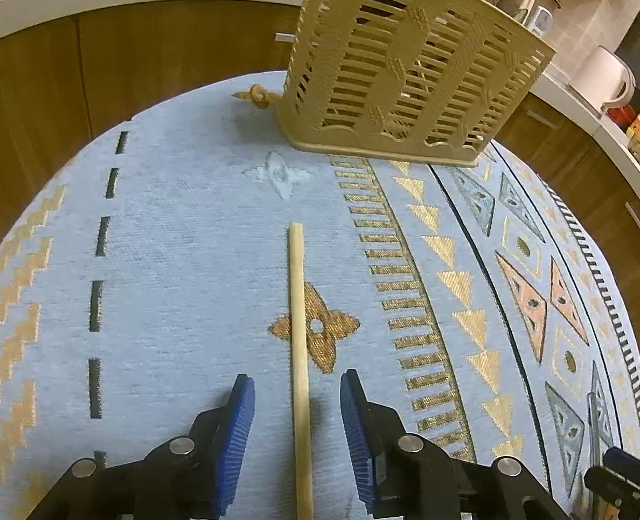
Would pixel <451, 216> be farther from the viewpoint than pixel <147, 485>? Format: JSON
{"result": true}
Any idea how far pixel <78, 105> is from pixel <451, 216> in cm? Format: JSON
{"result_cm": 42.9}
how far between pixel <111, 423> and pixel <269, 365>
Give it in cm. Format: JSON
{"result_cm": 7.5}
Please tell me the depth of pixel <111, 423> as seen from the camera. Give it in cm. Format: JSON
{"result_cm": 10.4}
Guess how far pixel <78, 105> is from the lens. Give it in cm. Format: JSON
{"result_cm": 29.8}
